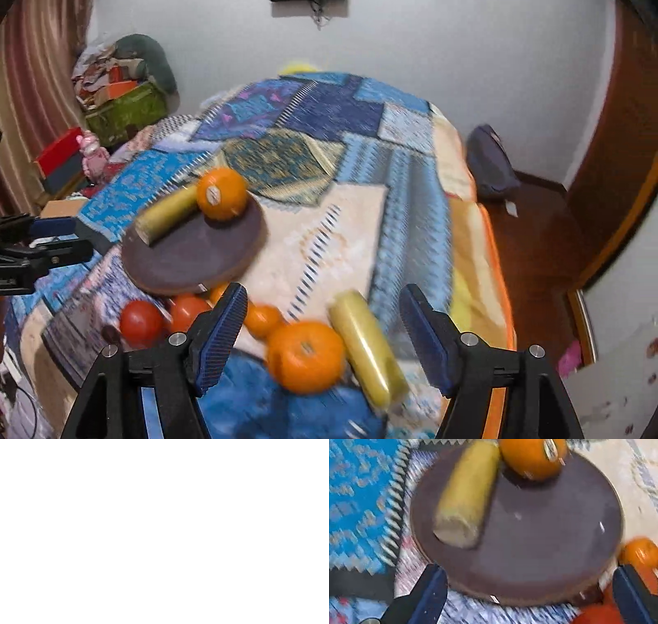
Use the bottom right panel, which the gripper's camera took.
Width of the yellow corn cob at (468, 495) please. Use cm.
approximately 4.0 cm
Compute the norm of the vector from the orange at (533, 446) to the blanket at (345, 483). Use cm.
approximately 20.5 cm
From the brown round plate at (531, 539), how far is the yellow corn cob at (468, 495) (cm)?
approximately 6.7 cm
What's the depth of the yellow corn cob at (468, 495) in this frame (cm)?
approximately 22.9 cm
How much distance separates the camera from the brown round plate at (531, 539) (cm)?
approximately 25.0 cm
